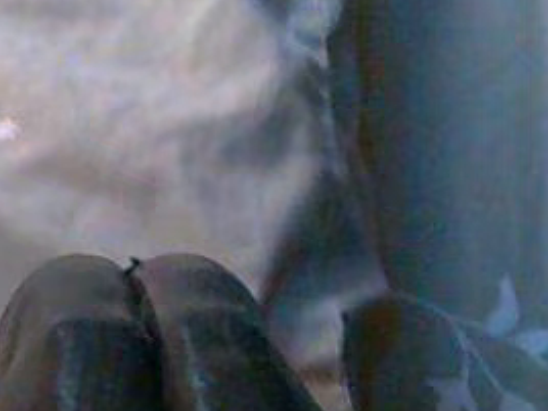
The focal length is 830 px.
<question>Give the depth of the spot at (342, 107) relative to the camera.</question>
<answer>20.6 cm</answer>
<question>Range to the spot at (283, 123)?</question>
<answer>19.0 cm</answer>
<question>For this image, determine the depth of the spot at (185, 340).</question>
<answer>6.9 cm</answer>
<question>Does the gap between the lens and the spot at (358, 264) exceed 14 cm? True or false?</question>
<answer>true</answer>
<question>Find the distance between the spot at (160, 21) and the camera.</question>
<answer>20.1 cm</answer>
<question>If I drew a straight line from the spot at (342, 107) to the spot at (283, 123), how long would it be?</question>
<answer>2.2 cm</answer>
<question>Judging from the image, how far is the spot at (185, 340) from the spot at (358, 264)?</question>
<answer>12.8 cm</answer>
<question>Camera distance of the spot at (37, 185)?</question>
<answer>17.8 cm</answer>
